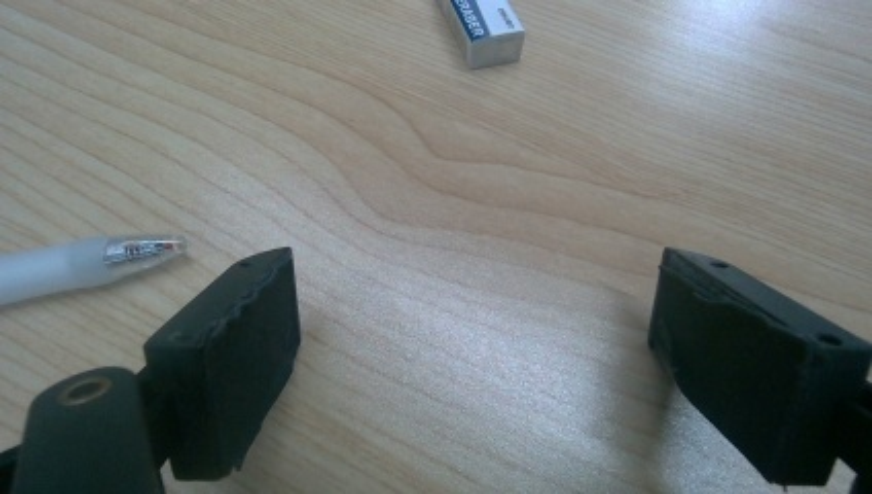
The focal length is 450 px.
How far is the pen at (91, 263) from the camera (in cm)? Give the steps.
True span ≈ 1.1 cm
Edge pixels: (87, 240), (96, 287)
Span in pixels = √((96 - 87)² + (287 - 240)²) = 48 px
Depth = focal length · true span / span in pixels = 450 · 1.1 / 48 = 10.3 cm
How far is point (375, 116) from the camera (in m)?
0.136
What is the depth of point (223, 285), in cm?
7.4
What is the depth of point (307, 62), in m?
0.148
